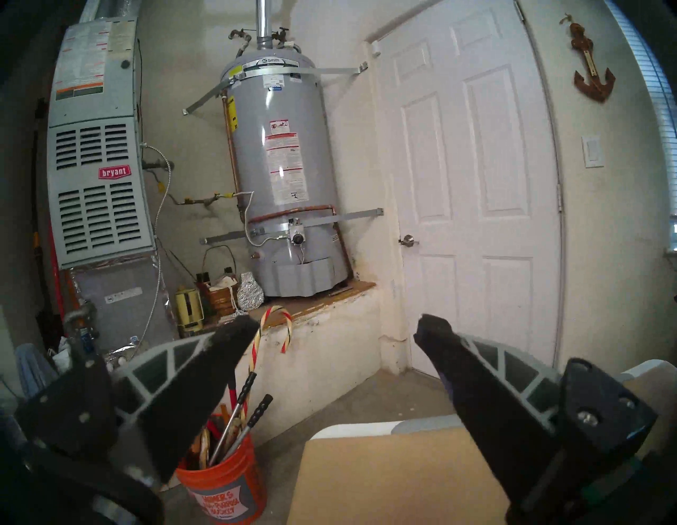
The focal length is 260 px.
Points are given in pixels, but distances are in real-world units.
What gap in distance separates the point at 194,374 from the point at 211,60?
91.08 inches

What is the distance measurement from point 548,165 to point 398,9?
109.8 centimetres

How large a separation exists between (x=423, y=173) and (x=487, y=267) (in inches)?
22.32

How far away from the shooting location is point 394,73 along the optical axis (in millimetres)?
1280

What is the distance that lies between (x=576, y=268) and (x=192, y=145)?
2159 millimetres

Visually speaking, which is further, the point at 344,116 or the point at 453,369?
the point at 344,116

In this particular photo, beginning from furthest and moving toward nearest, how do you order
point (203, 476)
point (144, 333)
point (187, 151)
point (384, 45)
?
1. point (187, 151)
2. point (384, 45)
3. point (144, 333)
4. point (203, 476)

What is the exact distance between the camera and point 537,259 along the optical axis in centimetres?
96.6

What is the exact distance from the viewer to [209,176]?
165.7 centimetres

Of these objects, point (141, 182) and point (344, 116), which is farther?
point (344, 116)

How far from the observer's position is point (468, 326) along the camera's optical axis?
1283 mm

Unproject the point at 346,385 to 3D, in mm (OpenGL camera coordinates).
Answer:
(61, -760, -1535)

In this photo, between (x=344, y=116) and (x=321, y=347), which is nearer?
(x=321, y=347)

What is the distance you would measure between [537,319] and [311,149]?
1428mm

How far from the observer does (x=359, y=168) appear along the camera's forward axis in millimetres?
1593

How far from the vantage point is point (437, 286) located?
54.52 inches

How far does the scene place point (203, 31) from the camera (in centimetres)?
155.4

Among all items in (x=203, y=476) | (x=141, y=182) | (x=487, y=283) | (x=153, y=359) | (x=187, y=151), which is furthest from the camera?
(x=187, y=151)

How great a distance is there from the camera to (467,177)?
1135 mm

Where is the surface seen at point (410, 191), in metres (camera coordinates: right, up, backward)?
(0.404, 0.379, -1.384)

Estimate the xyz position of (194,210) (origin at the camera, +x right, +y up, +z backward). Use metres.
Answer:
(-0.933, 0.330, -1.610)

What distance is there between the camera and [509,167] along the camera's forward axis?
38.63 inches

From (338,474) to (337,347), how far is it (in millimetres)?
1219
